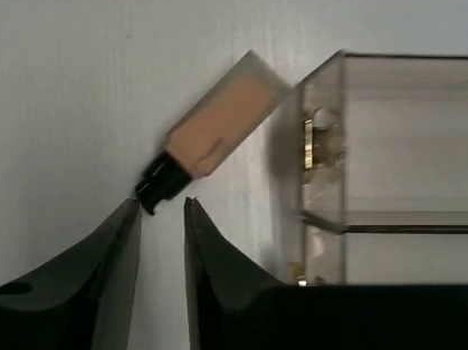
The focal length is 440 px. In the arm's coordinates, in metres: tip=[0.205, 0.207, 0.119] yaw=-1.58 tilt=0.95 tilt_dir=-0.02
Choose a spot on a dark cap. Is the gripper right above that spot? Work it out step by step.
Dark cap: at (165, 177)
Where the gripper would land: (167, 202)
Offset right in the picture ≈ -0.001 m
Offset up in the picture ≈ 0.013 m
Picture right, in the arm's axes = (cos(yaw), sin(yaw)) = (cos(-1.58), sin(-1.58)) = (-0.009, -1.000)
Picture up, in the arm's axes = (-sin(yaw), cos(yaw)) = (1.000, -0.009)
Move = offset right × picture right + offset up × picture up = -0.001 × (-0.009, -1.000) + 0.013 × (1.000, -0.009) = (0.013, 0.001) m
Target = tip + move = (0.205, 0.207) + (0.013, 0.001) = (0.218, 0.208) m
Length of the move = √(0.013² + 0.001²) = 0.013 m
Lined up (within 0.02 m)? 0.013 < 0.02, so yes
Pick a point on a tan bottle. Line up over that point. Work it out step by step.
Tan bottle: at (245, 96)
Where the gripper would land: (167, 202)
Offset right in the picture ≈ 0.039 m
Offset up in the picture ≈ 0.055 m
Picture right, in the arm's axes = (cos(yaw), sin(yaw)) = (cos(-1.58), sin(-1.58)) = (-0.009, -1.000)
Picture up, in the arm's axes = (-sin(yaw), cos(yaw)) = (1.000, -0.009)
Move = offset right × picture right + offset up × picture up = 0.039 × (-0.009, -1.000) + 0.055 × (1.000, -0.009) = (0.055, -0.039) m
Target = tip + move = (0.205, 0.207) + (0.055, -0.039) = (0.260, 0.168) m
Length of the move = √(0.055² + (-0.039)²) = 0.067 m
Lined up already (within 0.02 m)? 0.067 ≥ 0.02, so no
